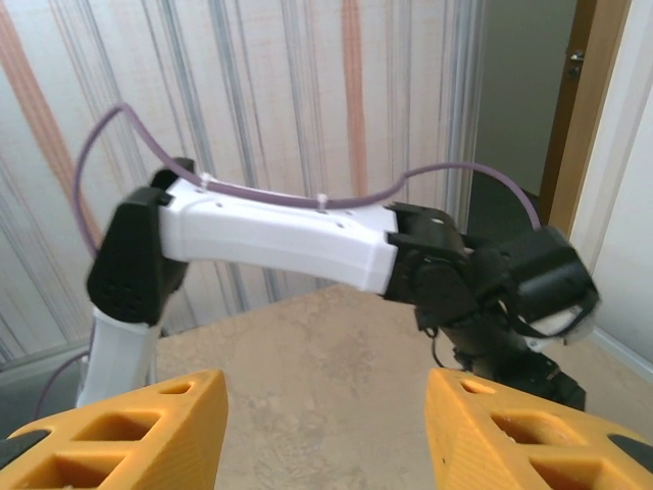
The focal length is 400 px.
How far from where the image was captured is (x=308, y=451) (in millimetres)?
554

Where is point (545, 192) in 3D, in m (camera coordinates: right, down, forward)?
(1.142, -0.258, 2.060)

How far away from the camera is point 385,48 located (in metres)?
0.744

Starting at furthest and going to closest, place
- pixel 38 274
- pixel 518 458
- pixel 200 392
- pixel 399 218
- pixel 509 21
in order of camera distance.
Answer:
pixel 509 21, pixel 38 274, pixel 399 218, pixel 200 392, pixel 518 458

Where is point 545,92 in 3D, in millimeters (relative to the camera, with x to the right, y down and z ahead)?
(1241, -841, 2234)

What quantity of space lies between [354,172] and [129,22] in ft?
1.536

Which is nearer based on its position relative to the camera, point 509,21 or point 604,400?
point 604,400

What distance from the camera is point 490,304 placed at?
1.065ft

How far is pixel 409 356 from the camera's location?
68.2 centimetres

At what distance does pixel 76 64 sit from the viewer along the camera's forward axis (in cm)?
59.4

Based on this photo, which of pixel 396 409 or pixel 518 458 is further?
pixel 396 409

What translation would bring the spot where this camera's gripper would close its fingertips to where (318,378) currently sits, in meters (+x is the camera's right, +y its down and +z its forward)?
(-0.009, 0.190, 0.568)

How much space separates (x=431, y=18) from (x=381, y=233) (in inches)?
24.70

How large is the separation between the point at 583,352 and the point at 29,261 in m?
0.953

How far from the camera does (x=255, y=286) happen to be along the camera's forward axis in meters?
0.881

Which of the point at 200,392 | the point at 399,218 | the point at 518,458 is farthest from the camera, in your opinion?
the point at 399,218

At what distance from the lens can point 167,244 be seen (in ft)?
1.014

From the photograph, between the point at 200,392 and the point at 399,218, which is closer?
the point at 200,392

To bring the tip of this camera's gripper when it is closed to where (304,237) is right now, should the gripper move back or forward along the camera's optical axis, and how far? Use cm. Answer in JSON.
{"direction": "forward", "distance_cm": 21.0}

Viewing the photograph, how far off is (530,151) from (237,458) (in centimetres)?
250.9

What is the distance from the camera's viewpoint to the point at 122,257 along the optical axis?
0.307 metres

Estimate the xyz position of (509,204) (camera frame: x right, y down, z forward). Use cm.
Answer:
(120.5, -24.6, 259.8)

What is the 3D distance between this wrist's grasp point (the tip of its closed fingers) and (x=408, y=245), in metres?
0.213

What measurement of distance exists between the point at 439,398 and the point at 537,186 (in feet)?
9.069

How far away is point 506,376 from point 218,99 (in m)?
0.598

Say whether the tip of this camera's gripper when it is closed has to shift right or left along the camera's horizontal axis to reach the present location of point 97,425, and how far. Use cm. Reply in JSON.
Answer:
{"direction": "left", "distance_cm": 4.0}

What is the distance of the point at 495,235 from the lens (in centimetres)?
230.5
